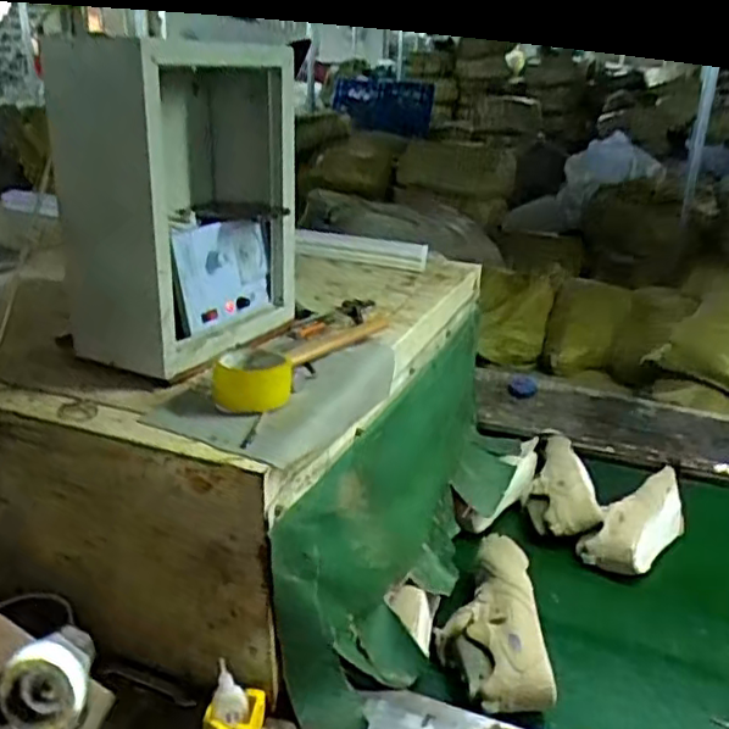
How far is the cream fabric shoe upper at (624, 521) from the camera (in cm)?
129.9
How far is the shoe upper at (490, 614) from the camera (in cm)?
106.1
